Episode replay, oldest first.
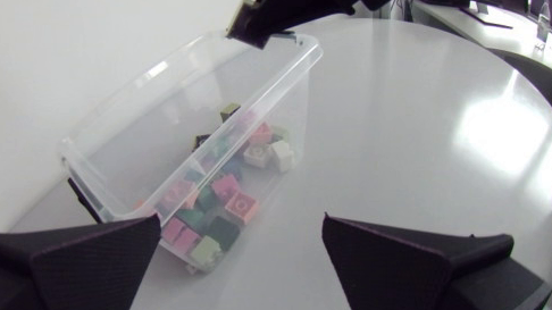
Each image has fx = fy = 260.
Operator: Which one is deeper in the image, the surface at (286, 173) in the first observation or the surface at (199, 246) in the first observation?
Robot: surface at (286, 173) in the first observation
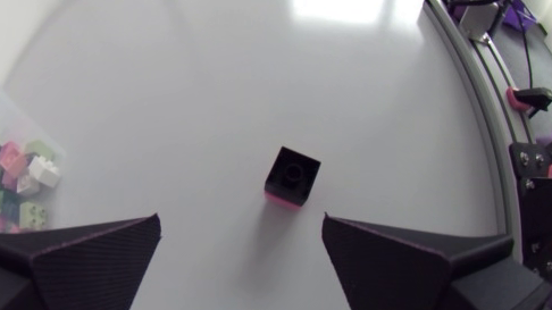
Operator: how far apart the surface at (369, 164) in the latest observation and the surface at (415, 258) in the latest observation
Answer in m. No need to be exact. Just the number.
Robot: 0.23
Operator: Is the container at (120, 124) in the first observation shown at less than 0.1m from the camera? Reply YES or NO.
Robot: NO.
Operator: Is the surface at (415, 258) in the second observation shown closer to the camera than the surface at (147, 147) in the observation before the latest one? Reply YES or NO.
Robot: YES.
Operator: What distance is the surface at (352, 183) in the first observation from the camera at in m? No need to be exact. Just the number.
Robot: 0.35
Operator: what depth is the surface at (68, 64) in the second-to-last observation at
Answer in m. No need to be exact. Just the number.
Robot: 0.36
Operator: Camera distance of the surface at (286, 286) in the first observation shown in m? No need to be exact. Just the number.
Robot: 0.26
